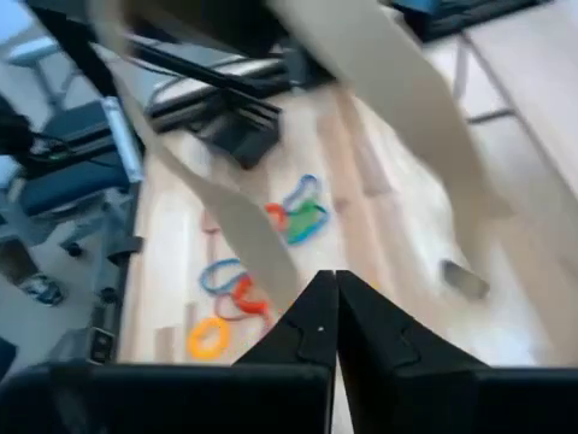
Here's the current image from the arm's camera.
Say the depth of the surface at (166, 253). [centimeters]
about 58.3 cm
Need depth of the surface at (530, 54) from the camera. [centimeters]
about 39.0 cm
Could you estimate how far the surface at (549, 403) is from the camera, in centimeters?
about 3.4 cm
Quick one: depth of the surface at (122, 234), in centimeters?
about 63.1 cm
